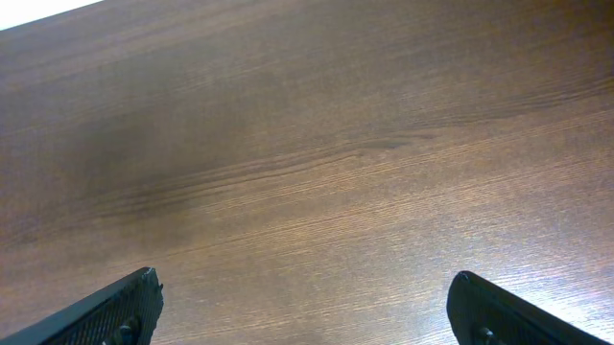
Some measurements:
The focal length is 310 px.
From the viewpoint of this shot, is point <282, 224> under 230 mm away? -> No.
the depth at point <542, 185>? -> Approx. 371 mm.
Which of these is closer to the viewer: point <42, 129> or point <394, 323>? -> Point <394, 323>.
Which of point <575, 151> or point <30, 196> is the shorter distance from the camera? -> Point <575, 151>.
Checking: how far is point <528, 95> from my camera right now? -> Approx. 408 mm.
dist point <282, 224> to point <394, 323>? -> Approx. 173 mm.
